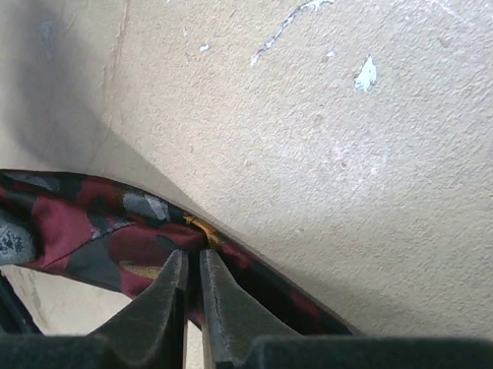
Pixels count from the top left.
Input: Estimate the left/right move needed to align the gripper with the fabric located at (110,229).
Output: Just about 1.1 inches to the left.
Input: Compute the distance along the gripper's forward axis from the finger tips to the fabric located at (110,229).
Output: 0.3 inches along the approach axis.
